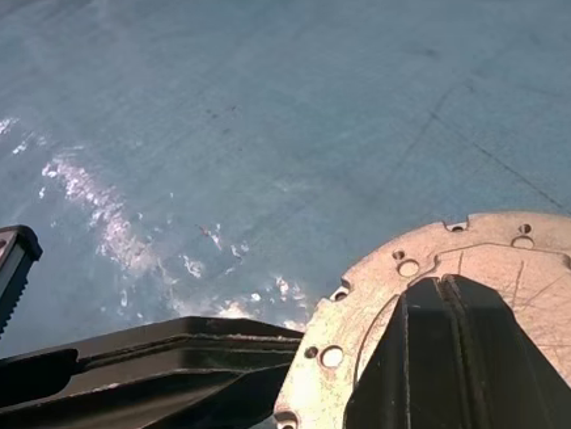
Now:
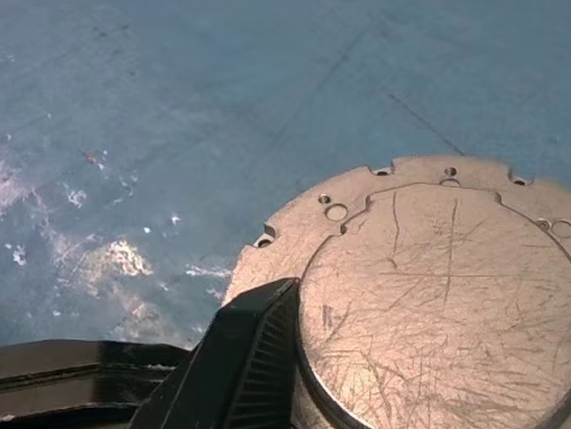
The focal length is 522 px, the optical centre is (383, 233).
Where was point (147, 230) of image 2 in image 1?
[256, 296]
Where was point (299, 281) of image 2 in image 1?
moved
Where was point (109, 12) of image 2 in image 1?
[219, 95]
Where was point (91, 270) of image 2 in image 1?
hidden
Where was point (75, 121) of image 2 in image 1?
[193, 197]
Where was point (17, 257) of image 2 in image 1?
hidden
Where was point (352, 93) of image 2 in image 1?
[443, 152]
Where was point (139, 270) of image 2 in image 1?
hidden
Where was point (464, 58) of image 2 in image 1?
[554, 106]
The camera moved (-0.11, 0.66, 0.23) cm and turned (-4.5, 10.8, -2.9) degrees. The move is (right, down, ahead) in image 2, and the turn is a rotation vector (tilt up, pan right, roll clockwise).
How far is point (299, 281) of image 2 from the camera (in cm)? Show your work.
Same point in image 1: it moved, so can't triangulate
Depth by eye ≈ 10.4 cm
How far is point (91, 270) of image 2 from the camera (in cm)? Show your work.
Same point in image 1: hidden, so can't triangulate
Depth by eye ≈ 16.5 cm
